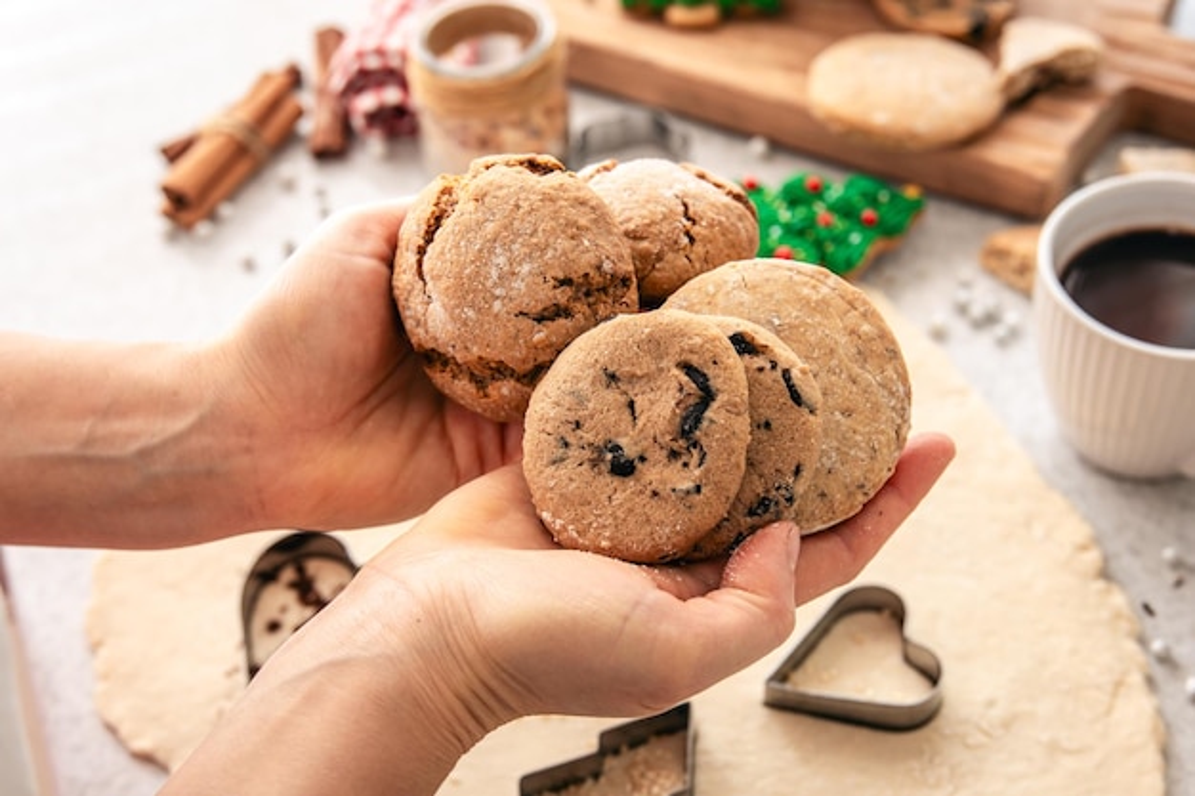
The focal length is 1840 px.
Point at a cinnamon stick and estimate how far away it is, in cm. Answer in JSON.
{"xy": [230, 142], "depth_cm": 86.5}
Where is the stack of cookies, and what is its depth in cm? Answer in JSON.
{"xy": [649, 356], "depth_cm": 52.2}
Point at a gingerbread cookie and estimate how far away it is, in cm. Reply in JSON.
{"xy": [833, 365], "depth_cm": 54.5}
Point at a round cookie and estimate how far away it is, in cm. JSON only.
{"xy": [506, 277], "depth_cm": 54.4}
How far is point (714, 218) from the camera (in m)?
0.582
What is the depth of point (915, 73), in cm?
81.0
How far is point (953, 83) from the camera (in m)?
0.800
